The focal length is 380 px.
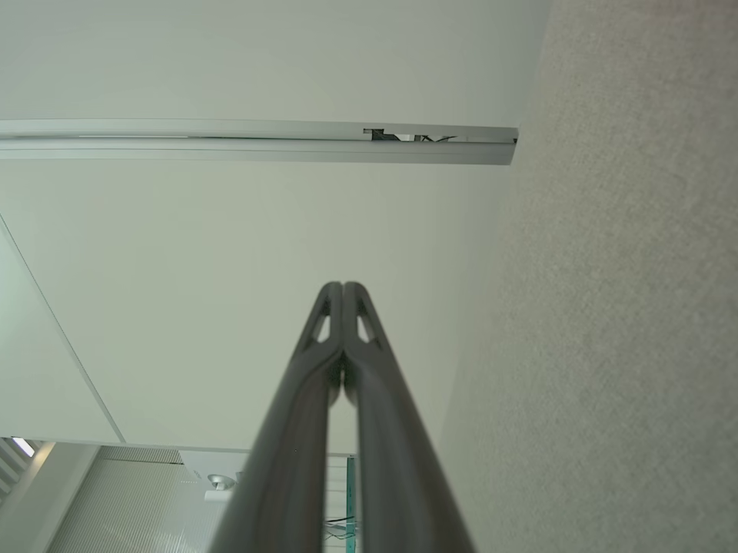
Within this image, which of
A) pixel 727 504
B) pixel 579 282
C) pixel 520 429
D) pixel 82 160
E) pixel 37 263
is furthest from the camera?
pixel 37 263

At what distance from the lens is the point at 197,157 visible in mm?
662

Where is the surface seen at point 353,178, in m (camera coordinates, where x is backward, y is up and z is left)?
(-0.688, 0.181, 0.031)

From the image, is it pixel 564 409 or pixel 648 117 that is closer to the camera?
pixel 648 117

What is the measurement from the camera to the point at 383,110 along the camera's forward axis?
0.62 m

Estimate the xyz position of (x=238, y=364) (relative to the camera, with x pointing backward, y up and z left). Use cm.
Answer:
(-98.7, -23.3, 34.9)

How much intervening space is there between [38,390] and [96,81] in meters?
0.90

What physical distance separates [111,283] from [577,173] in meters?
0.94

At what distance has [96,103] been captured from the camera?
61.0 centimetres

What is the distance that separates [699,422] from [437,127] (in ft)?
1.88

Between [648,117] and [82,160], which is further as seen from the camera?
[82,160]

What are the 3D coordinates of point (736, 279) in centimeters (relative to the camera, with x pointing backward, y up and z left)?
(-14.3, -0.1, -13.7)

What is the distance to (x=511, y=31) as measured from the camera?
21.97 inches

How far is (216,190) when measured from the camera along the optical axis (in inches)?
27.60

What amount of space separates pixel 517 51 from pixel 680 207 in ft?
1.70

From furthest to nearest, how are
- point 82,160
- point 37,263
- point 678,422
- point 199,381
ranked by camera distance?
point 199,381 → point 37,263 → point 82,160 → point 678,422

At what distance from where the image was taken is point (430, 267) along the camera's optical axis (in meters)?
0.80

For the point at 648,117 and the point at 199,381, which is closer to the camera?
the point at 648,117

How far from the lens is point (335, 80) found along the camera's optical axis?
593 mm

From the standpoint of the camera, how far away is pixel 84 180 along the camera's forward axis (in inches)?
27.05

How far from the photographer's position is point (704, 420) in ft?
0.51

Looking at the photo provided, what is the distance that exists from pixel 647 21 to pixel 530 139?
0.14 meters

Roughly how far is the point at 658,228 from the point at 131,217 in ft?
2.74
